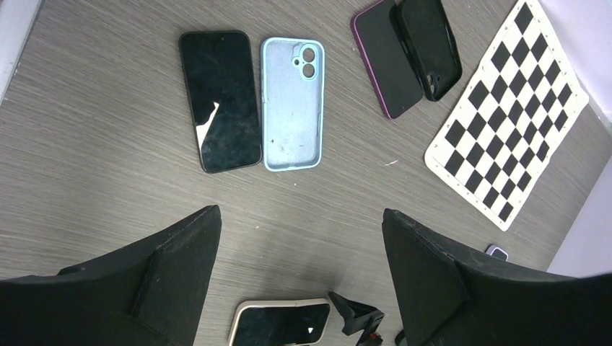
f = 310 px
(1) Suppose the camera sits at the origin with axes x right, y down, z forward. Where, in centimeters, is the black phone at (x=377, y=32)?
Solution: (9.0, -18.0, 39.3)
